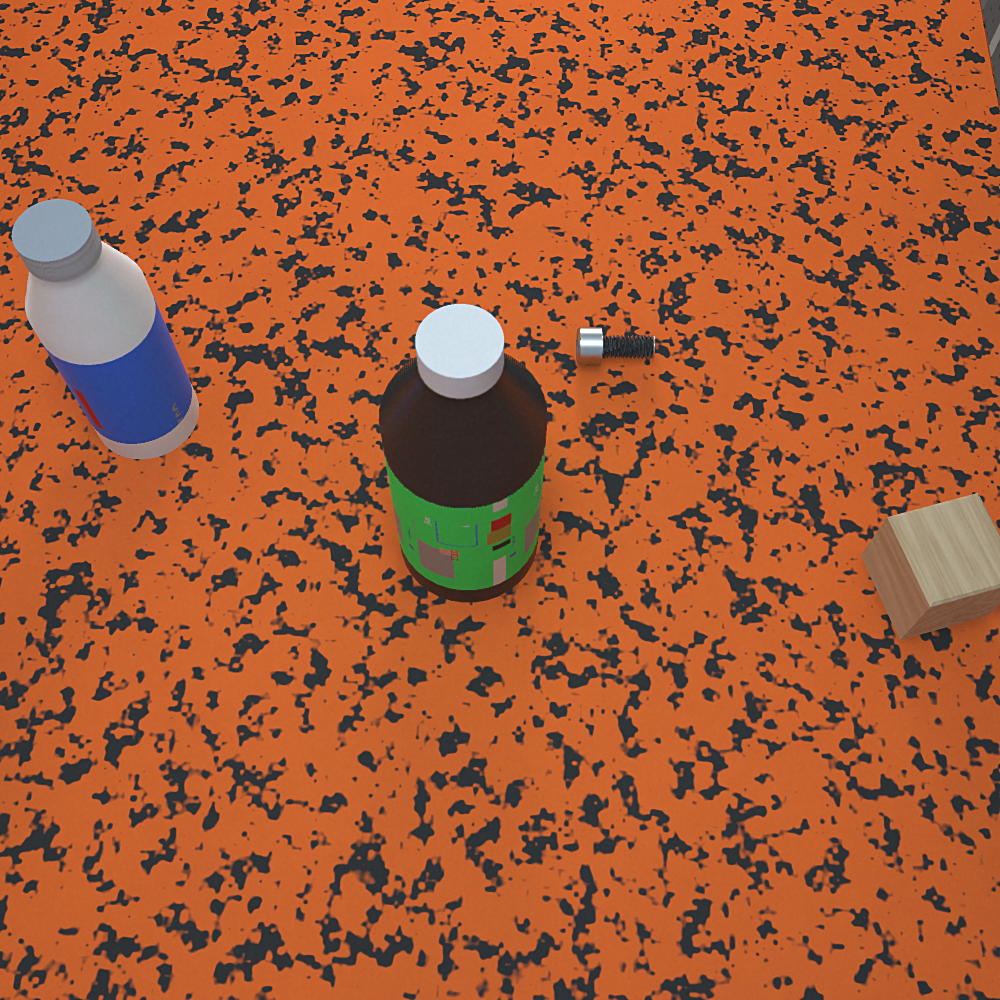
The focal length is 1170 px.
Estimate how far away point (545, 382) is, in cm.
57.5
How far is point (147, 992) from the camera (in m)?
0.45
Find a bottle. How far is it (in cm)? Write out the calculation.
Location: (465, 457)
Edge pixels: (386, 466), (545, 439)
Size in the image = √((545 − 386)² + (466 − 439)²) = 161 px
Real size ≈ 6.1 cm
Distance from the camera = focal length × real size / size in the image = 1170 × 6.1 / 161 = 44.3 cm
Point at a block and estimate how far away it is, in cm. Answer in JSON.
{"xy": [936, 565], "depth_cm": 48.6}
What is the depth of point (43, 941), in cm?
45.9
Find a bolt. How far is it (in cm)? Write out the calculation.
Location: (610, 346)
Edge pixels: (576, 346), (654, 346)
Size in the image = 654 − 576 = 78 px
Real size ≈ 3.9 cm
Distance from the camera = focal length × real size / size in the image = 1170 × 3.9 / 78 = 58.5 cm
